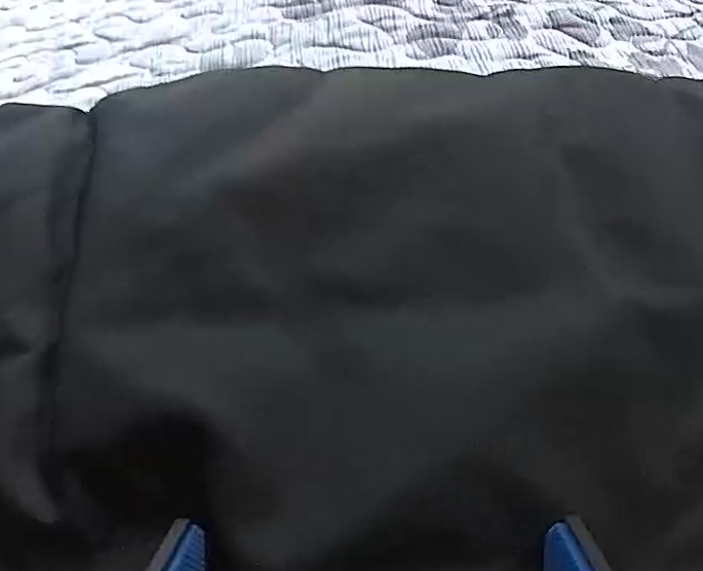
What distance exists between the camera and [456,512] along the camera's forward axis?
127mm

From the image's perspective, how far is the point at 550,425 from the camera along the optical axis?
13.6cm

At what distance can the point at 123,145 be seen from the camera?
188mm

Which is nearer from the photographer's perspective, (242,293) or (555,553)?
(555,553)

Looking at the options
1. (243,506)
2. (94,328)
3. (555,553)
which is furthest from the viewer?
(94,328)

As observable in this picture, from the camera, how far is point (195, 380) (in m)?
0.142

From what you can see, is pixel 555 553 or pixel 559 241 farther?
pixel 559 241

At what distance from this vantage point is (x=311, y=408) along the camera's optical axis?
13.8 cm

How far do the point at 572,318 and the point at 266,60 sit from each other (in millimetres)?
181

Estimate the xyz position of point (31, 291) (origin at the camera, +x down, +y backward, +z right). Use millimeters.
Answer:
(0, -170, -96)

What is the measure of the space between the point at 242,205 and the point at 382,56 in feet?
0.407

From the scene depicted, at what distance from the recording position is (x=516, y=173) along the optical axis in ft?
0.575

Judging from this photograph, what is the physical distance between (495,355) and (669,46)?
209 millimetres

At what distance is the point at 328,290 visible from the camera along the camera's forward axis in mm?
155

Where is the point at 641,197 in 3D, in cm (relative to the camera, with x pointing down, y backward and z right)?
(-2.8, -17.1, 8.5)

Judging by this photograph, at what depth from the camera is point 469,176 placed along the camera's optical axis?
0.174 meters

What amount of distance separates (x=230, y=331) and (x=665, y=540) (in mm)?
116

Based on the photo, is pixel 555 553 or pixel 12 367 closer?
pixel 555 553

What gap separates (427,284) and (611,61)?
0.167 m

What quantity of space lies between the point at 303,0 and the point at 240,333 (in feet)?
0.689

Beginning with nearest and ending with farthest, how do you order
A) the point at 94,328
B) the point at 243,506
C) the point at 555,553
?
the point at 555,553 → the point at 243,506 → the point at 94,328

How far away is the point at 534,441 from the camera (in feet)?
0.440

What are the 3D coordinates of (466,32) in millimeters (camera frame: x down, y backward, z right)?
(-116, -265, 50)
